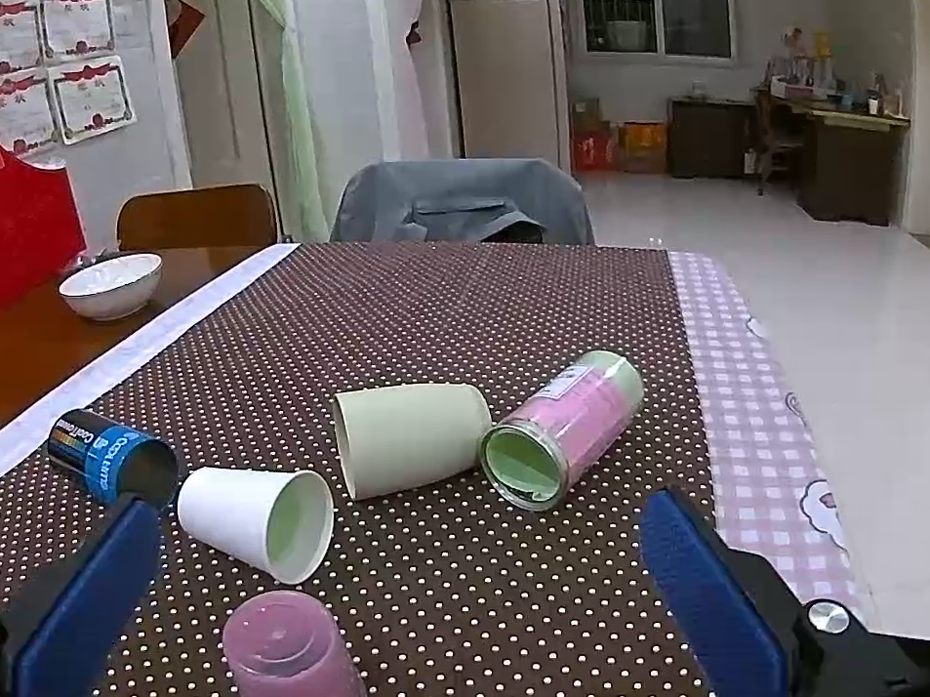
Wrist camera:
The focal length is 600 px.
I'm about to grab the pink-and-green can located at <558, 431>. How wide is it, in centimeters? 6.4
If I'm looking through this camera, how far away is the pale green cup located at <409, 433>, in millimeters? 401
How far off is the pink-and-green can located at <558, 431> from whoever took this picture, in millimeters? 380
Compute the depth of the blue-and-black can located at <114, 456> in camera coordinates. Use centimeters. 39.9
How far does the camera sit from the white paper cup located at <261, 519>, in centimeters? 32.4
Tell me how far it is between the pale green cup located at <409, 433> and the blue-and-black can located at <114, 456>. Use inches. 8.5
